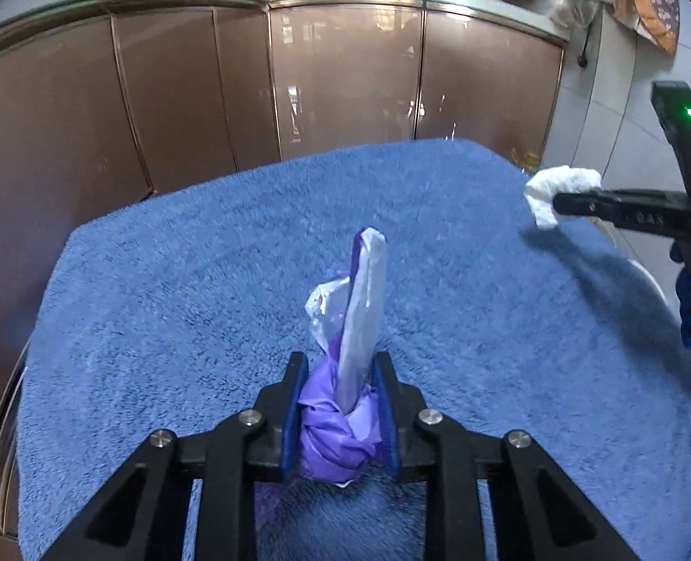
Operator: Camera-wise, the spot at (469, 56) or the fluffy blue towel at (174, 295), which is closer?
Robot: the fluffy blue towel at (174, 295)
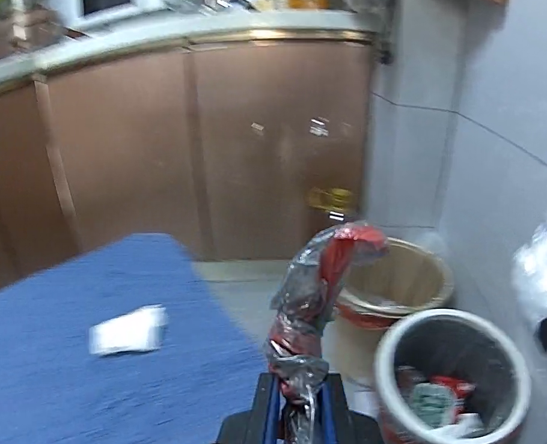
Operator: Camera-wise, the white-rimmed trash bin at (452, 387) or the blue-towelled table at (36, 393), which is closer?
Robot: the blue-towelled table
